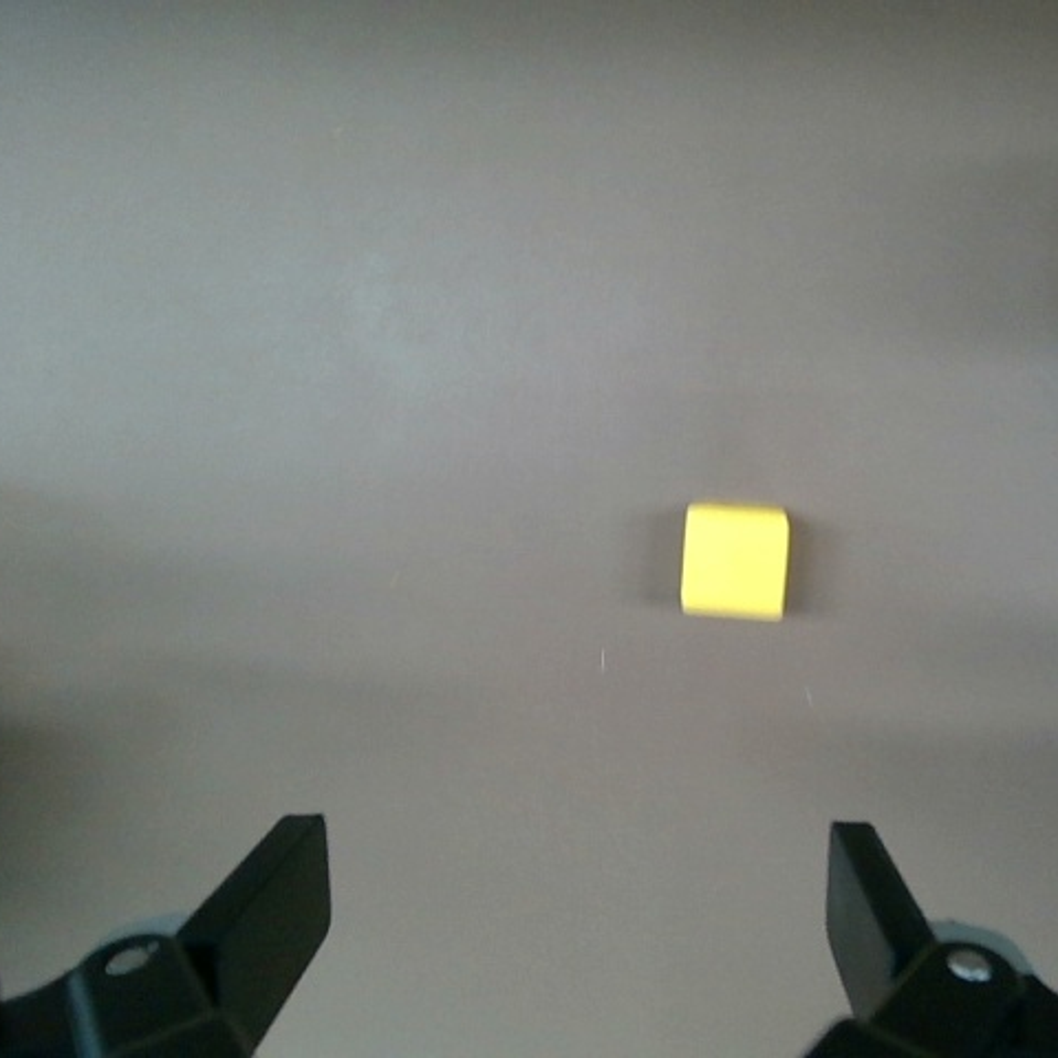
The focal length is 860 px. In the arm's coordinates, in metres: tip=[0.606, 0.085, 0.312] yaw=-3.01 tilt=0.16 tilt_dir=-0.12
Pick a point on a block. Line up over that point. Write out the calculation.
Block: at (735, 563)
Going straight down, the gripper lands at: (698, 614)
Error right in the image ≈ 0.018 m
Error up in the image ≈ 0.026 m
Image right, in the arm's axes = (cos(yaw), sin(yaw)) = (cos(-3.01), sin(-3.01)) = (-0.991, -0.131)
Image up, in the arm's axes = (-sin(yaw), cos(yaw)) = (0.131, -0.991)
Move = error right × image right + error up × image up = 0.018 × (-0.991, -0.131) + 0.026 × (0.131, -0.991) = (-0.014, -0.028) m
Target = tip + move = (0.606, 0.085) + (-0.014, -0.028) = (0.592, 0.057) m
Distance to move = √((-0.014)² + (-0.028)²) = 0.031 m
Already lined up (within 0.02 m)? 0.031 ≥ 0.02, so no
